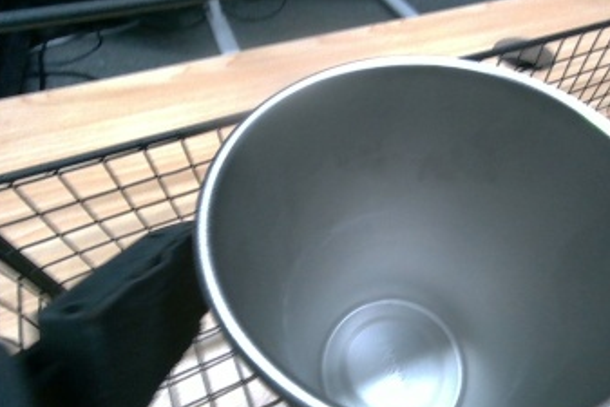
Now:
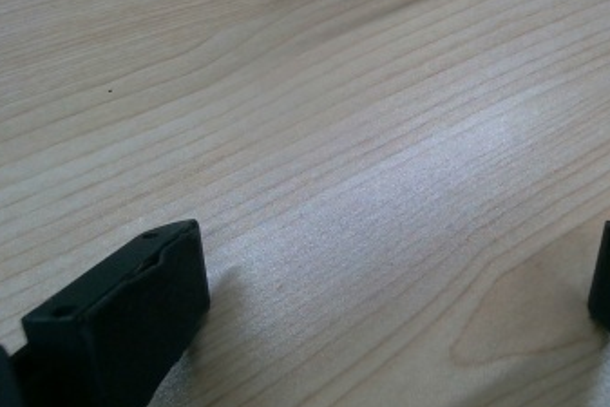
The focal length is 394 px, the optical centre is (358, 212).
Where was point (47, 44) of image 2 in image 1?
out of view
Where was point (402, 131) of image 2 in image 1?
out of view
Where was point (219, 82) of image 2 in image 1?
out of view
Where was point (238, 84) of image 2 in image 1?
out of view
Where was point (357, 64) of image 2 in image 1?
out of view
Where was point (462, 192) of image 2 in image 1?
out of view
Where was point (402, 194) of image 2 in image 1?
out of view
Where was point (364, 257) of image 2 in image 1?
out of view
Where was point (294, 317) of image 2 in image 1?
out of view
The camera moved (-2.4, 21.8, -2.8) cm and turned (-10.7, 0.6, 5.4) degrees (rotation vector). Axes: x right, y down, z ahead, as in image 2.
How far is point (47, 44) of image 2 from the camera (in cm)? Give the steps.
In image 1: out of view, so can't triangulate
Depth by eye ≈ 13.6 cm
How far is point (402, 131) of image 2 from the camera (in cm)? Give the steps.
In image 1: out of view, so can't triangulate
Depth by eye ≈ 12.0 cm
